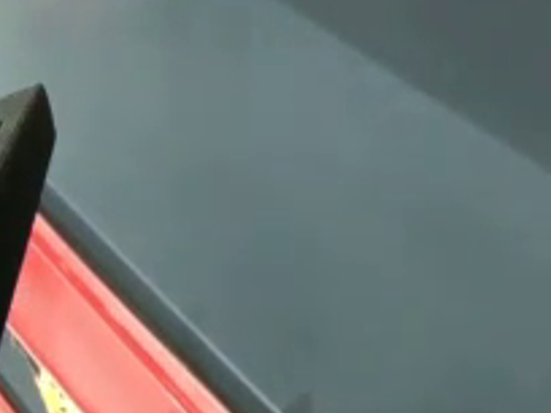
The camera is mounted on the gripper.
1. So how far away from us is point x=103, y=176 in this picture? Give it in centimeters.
about 32.4 cm
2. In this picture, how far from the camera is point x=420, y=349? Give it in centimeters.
about 26.8 cm
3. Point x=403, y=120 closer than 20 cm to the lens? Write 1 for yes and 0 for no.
0
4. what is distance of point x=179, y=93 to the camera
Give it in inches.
about 13.9 in
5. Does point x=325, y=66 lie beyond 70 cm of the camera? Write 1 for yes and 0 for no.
0
